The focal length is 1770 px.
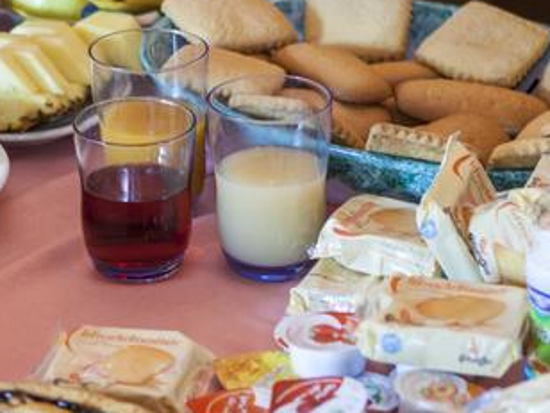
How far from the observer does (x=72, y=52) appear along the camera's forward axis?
190cm

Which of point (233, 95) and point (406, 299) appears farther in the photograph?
point (233, 95)

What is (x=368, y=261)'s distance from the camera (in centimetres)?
145

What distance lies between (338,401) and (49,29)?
837 millimetres

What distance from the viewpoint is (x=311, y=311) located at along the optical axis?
1.41 m

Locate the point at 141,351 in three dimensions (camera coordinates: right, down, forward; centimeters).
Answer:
(-10, 11, 137)

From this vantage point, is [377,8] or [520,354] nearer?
[520,354]

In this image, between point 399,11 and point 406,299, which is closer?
point 406,299

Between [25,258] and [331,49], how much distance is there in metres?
0.43

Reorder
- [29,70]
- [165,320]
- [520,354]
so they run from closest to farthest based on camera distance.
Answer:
[520,354], [165,320], [29,70]

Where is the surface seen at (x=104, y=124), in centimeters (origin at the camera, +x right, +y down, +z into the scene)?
(-15, -7, 159)

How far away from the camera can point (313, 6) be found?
6.63 feet

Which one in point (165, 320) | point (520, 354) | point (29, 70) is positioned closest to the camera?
point (520, 354)

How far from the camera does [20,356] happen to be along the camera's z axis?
1471 millimetres

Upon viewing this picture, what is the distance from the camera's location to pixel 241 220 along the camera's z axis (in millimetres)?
1553

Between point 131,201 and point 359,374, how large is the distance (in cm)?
33

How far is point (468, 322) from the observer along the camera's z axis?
1.25m

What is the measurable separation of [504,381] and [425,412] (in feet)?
0.47

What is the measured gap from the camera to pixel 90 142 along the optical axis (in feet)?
5.09

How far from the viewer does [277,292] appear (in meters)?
1.57

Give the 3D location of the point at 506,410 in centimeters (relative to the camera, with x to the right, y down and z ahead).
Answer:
(15, 13, 118)

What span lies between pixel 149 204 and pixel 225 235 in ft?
0.26

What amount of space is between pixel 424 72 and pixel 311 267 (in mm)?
375
